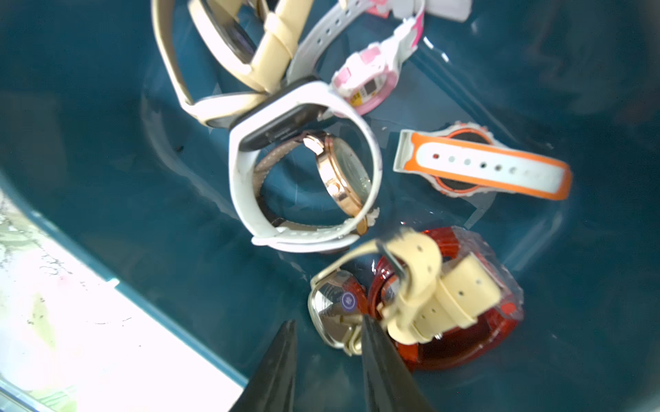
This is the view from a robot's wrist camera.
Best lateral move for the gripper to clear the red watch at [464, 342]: left.
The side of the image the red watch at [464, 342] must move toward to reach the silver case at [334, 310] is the left.
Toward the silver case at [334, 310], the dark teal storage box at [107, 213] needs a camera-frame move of 3.9 inches to the right, 1.9 inches down and 0.9 inches forward.
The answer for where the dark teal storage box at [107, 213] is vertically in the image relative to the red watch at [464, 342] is up.
